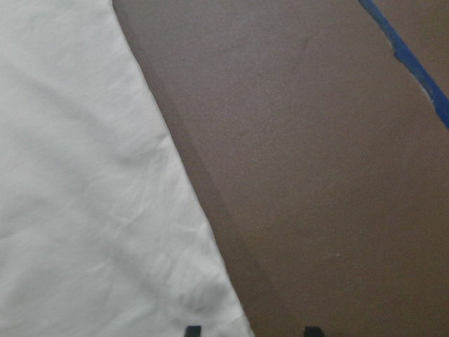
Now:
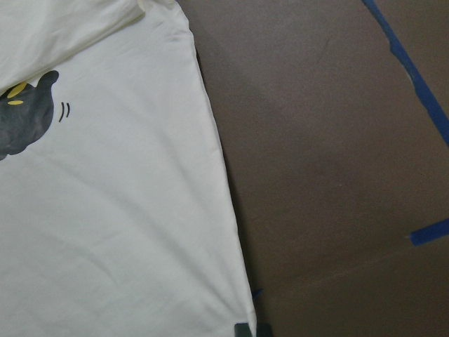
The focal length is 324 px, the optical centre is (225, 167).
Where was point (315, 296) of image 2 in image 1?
out of view
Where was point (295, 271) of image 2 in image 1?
out of view
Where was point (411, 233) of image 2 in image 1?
out of view
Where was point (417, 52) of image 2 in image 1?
[432, 58]
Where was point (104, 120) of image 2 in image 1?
out of view
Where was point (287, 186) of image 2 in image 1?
[255, 256]
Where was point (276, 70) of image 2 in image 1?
[234, 80]
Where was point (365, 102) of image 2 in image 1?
[365, 127]
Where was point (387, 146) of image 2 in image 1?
[404, 192]
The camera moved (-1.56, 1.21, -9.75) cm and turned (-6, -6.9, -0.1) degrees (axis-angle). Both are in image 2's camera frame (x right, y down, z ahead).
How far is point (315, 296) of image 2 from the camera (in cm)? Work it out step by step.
Match in image 1: out of view, so can't triangulate
Depth by eye ≈ 23.8 cm
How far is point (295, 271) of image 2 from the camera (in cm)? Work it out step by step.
Match in image 1: out of view, so can't triangulate
Depth by eye ≈ 24.6 cm
